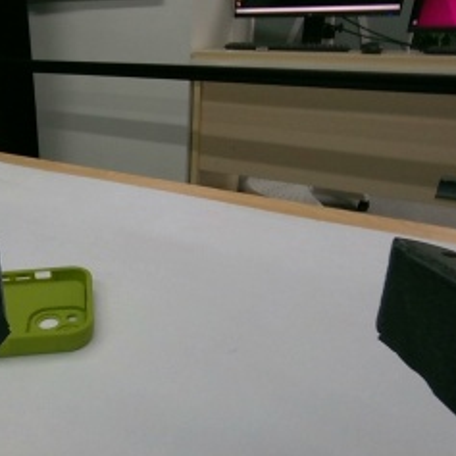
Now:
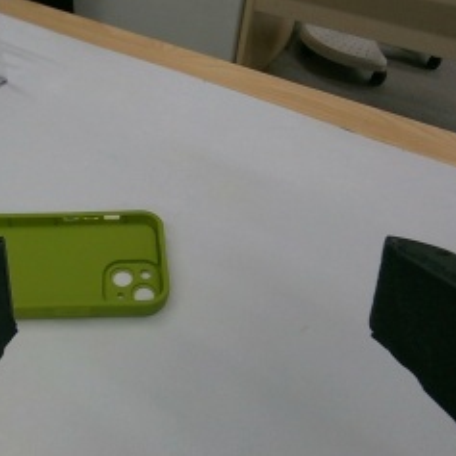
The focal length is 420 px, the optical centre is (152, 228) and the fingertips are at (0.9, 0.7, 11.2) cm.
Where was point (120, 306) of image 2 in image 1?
[41, 340]
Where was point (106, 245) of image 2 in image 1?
[34, 297]
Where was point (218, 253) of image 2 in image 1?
[147, 298]
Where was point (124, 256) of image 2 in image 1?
[51, 304]
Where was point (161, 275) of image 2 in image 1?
[87, 316]
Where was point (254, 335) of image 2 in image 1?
[184, 359]
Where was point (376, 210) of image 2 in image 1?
[318, 265]
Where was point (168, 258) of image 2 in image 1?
[95, 305]
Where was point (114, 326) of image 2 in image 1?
[35, 361]
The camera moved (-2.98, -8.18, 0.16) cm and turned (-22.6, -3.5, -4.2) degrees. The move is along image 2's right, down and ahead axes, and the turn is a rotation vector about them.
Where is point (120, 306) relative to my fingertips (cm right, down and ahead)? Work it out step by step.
Same point in image 1: (41, 340)
Lens distortion: small
Corrected for the turn = (41, 340) rotated by (22.6, 3.5, 4.2) degrees = (69, 164)
Disparity in y = 164 − 306 = -142 px
Pixels from centre = 164 − 228 = -64 px
Depth = (focal length × move down − pixels from centre × move ahead) ÷ disparity = (420 × (-8.18) − (-64) × 0.16) ÷ (-142) = (-3435.6 − (-10.24)) ÷ (-142) = -3425.36 ÷ (-142) = 24.1 cm
Right of the camera = (x − centre x) × depth ÷ focal length = (120 − 152) × 24.1 ÷ 420 = -1.8 cm
Down from the camera = (y − centre y) × depth ÷ focal length = (306 − 228) × 24.1 ÷ 420 = 4.5 cm
Offset = (right, down, depth) − fingertips = (-1.8, 4.5, 24.1) − (0.9, 0.7, 11.2) = (-2.7, 3.8, 12.9) cm
Would closing now pinch that exact spot? no
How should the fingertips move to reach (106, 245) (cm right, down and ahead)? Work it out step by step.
Same point in image 1: (34, 297)
Lens distortion: small
Corrected for the turn = (34, 297) rotated by (22.6, 3.5, 4.2) degrees = (61, 121)
Disparity in y = 121 − 245 = -124 px
Pixels from centre = 121 − 228 = -107 px
Depth = (focal length × move down − pixels from centre × move ahead) ÷ disparity = (420 × (-8.18) − (-107) × 0.16) ÷ (-124) = (-3435.6 − (-17.12)) ÷ (-124) = -3418.48 ÷ (-124) = 27.6 cm
Right of the camera = (x − centre x) × depth ÷ focal length = (106 − 152) × 27.6 ÷ 420 = -3.0 cm
Down from the camera = (y − centre y) × depth ÷ focal length = (245 − 228) × 27.6 ÷ 420 = 1.1 cm
Offset = (right, down, depth) − fingertips = (-3.0, 1.1, 27.6) − (0.9, 0.7, 11.2) = (-3.9, 0.4, 16.4) cm
Would closing now pinch that exact spot? no
